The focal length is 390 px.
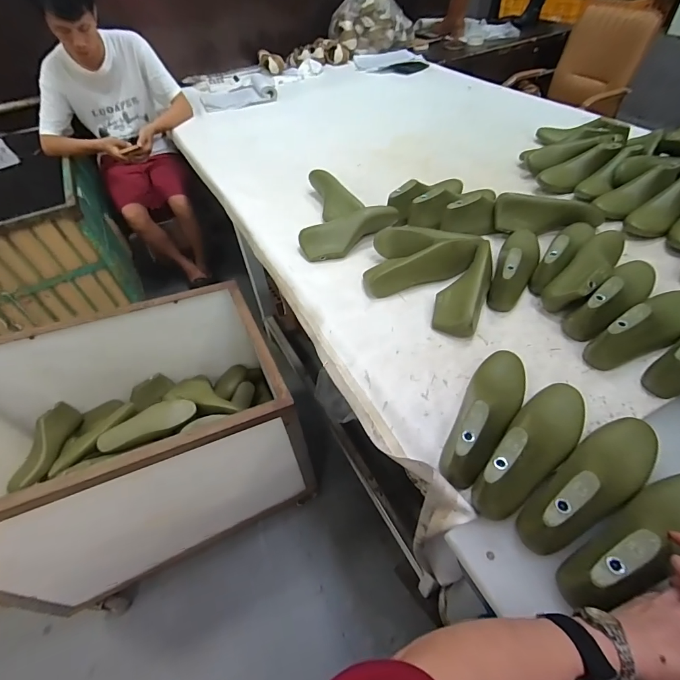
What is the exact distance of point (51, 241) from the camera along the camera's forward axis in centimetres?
134.3

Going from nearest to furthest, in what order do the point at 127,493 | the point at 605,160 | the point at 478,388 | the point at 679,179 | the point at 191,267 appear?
1. the point at 478,388
2. the point at 679,179
3. the point at 605,160
4. the point at 127,493
5. the point at 191,267

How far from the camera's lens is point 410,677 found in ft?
0.86

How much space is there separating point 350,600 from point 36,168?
2.43m

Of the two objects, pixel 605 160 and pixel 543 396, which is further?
pixel 605 160

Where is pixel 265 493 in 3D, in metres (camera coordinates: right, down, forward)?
(-0.235, 0.486, 1.218)

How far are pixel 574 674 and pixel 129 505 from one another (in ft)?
4.07

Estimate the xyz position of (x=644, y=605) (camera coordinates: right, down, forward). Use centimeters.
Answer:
(30.6, 26.7, 38.8)

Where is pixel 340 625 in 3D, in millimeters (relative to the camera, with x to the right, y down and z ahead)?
(1, 817, 1102)

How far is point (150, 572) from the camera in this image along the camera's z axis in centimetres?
122.8

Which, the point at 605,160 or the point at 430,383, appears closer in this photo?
the point at 430,383

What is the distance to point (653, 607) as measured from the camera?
1.251ft

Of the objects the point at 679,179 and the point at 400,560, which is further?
the point at 400,560

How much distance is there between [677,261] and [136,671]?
1.73 m

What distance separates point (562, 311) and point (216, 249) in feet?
5.96

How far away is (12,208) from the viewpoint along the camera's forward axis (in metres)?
2.02

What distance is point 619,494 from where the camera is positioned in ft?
1.64

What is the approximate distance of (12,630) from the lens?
3.727 feet

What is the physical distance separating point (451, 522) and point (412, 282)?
1.621 feet

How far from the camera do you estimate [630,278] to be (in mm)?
775

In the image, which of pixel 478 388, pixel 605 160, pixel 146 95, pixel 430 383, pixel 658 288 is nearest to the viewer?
pixel 478 388

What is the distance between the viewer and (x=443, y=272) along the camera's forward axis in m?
0.85

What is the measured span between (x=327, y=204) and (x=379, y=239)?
264 millimetres
